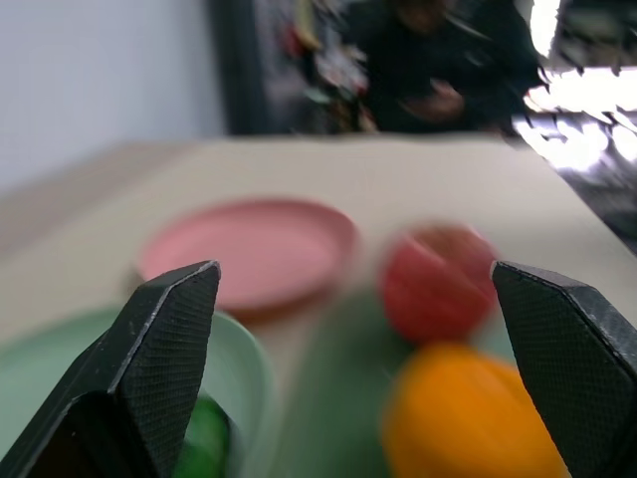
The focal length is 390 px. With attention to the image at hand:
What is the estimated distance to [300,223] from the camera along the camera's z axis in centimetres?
41.2

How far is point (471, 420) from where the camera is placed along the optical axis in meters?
0.138

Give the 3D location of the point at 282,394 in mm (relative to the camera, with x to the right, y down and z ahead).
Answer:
(-21, 88, 224)

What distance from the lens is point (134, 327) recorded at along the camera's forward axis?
65mm

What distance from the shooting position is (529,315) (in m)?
0.084

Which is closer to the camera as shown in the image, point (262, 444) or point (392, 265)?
point (262, 444)

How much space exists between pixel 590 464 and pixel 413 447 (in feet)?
0.276

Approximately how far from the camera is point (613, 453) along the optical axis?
62 millimetres

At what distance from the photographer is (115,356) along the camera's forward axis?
0.198ft

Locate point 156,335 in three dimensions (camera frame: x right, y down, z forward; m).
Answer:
(-0.028, 0.016, 0.067)

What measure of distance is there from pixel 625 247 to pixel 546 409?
0.366m

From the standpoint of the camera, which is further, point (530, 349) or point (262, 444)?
point (262, 444)

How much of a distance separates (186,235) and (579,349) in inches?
14.48

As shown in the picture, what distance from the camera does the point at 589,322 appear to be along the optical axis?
66 mm

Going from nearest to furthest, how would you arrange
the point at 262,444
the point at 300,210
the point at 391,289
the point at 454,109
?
the point at 262,444, the point at 391,289, the point at 300,210, the point at 454,109

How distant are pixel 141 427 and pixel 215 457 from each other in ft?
0.365

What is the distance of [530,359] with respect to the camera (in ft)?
0.276

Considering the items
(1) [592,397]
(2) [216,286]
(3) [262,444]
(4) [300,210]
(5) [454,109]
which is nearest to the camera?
(1) [592,397]

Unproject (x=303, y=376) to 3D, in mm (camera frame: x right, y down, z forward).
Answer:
(-9, 81, 234)

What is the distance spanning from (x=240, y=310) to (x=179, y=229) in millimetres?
156

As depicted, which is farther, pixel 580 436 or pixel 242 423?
pixel 242 423

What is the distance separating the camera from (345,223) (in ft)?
1.240

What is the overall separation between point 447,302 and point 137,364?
0.596ft
